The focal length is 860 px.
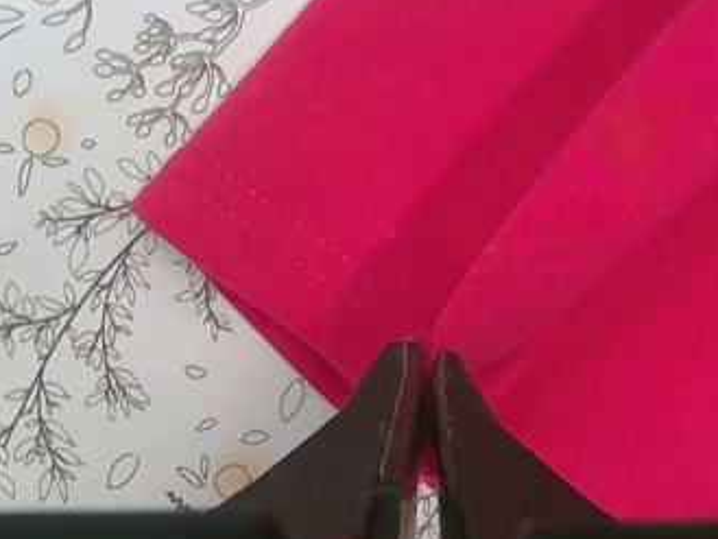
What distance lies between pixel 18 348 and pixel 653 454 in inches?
5.99

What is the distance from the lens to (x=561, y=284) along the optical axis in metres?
0.185

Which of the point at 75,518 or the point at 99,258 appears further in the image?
the point at 99,258

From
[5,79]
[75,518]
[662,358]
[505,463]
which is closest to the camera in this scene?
[75,518]

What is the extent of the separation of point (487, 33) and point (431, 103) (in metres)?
0.020

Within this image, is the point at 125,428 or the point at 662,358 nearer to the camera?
the point at 662,358

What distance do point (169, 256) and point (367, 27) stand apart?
0.071 m

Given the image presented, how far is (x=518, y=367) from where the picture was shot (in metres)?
0.192

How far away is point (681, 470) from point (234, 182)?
0.399 feet

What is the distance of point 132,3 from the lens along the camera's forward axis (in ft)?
0.672

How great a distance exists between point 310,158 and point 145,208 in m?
0.041

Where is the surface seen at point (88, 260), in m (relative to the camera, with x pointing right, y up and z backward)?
(-0.064, 0.002, -0.209)

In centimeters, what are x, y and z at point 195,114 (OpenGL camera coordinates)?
(-3.8, 3.6, -20.4)

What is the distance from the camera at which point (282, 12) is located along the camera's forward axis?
200 mm

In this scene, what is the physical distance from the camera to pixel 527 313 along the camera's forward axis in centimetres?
18.5

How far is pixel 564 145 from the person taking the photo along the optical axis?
0.184 metres

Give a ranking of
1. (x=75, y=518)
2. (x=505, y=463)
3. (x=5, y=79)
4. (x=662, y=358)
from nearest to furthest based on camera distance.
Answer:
1. (x=75, y=518)
2. (x=505, y=463)
3. (x=662, y=358)
4. (x=5, y=79)

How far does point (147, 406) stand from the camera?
0.209m

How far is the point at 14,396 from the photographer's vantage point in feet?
0.700

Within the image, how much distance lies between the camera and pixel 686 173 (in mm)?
182

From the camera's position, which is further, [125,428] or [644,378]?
[125,428]

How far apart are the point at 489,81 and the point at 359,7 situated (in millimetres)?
34

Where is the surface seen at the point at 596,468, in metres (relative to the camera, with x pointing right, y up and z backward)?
(0.054, -0.045, -0.191)
